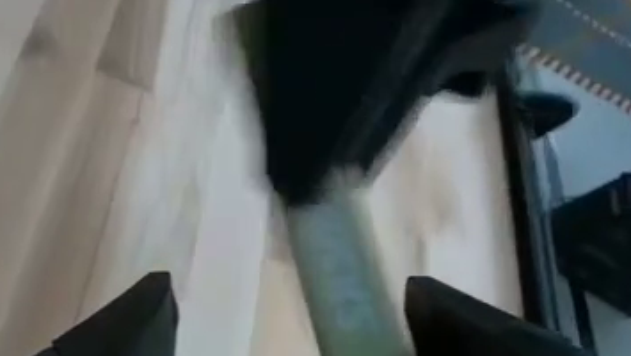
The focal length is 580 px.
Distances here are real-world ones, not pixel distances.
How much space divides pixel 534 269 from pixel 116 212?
331 mm

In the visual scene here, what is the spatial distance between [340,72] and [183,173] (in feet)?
0.881

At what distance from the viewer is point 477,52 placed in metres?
0.151

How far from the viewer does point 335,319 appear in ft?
0.309

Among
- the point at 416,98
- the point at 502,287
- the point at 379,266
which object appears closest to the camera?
the point at 379,266

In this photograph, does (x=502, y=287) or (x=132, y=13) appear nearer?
(x=132, y=13)

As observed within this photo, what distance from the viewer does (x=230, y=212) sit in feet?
1.173

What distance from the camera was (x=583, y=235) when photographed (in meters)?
1.869

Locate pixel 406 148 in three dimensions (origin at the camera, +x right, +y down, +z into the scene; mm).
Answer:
(71, -23, 480)

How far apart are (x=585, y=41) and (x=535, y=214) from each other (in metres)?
2.636

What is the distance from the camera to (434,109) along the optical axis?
525 mm

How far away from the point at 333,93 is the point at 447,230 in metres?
0.381

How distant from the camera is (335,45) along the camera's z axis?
0.320 feet

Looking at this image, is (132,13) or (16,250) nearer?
(16,250)

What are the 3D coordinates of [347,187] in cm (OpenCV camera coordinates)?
(0.5, 0.2, 10.0)

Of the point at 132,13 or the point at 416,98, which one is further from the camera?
the point at 132,13

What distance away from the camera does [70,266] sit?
28.6 cm

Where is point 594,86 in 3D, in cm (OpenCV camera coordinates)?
(120.7, -39.8, 271.3)

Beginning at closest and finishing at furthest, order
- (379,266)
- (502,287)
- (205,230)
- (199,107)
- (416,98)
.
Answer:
(379,266) → (416,98) → (205,230) → (199,107) → (502,287)

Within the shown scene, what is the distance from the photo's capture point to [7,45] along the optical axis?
1.056ft

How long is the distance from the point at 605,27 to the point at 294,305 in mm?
3074

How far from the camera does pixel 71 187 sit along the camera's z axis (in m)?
0.306

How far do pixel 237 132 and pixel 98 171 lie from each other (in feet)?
0.340
